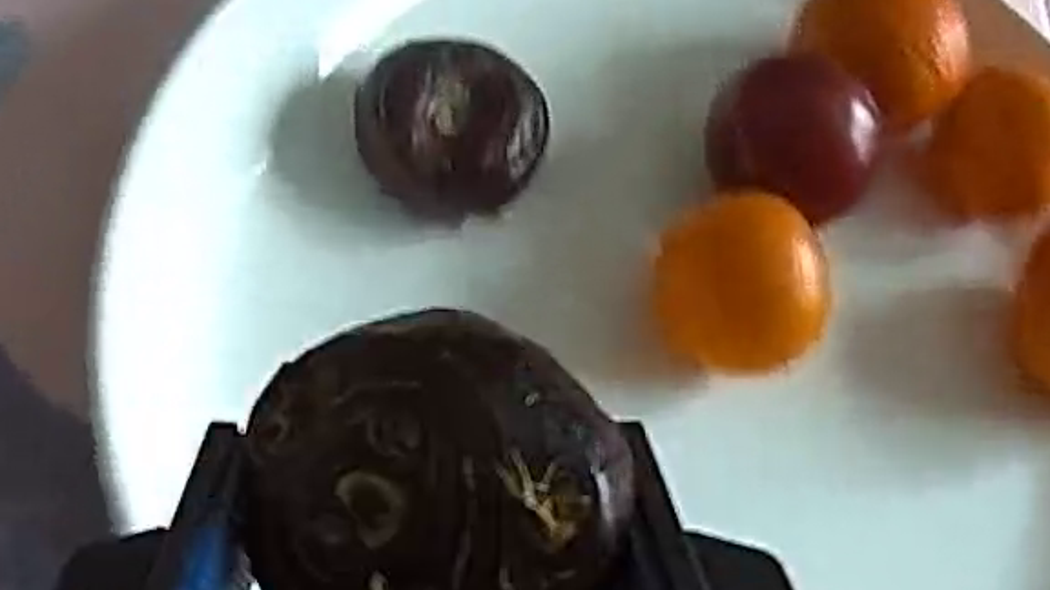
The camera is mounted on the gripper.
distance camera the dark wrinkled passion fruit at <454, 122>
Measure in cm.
22.8 centimeters

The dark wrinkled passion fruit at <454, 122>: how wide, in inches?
1.6 inches

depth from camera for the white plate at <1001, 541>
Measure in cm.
21.3 centimeters

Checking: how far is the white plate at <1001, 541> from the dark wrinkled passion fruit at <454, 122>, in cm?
15.3 centimeters

